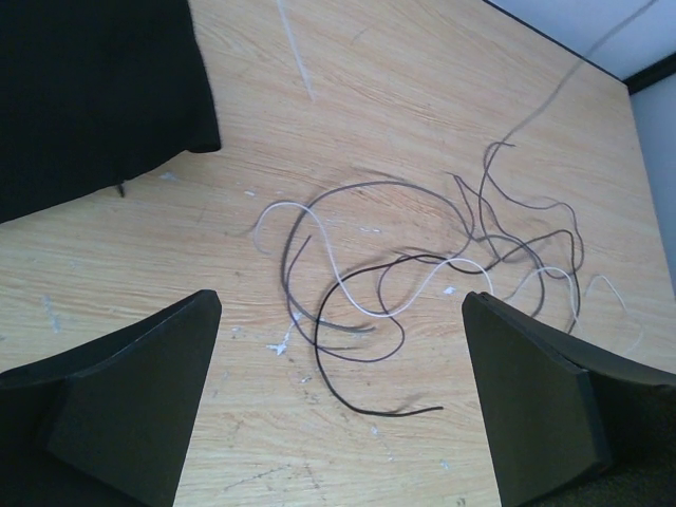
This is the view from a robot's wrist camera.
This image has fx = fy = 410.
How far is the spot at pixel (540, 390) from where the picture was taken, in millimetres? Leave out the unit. 89
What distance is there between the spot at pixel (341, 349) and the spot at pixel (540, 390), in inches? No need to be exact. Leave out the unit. 11
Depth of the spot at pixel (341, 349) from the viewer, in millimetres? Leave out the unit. 360
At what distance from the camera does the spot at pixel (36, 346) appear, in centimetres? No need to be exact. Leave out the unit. 25
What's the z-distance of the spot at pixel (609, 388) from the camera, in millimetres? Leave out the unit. 66
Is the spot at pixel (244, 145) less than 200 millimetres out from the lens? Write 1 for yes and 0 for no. 0
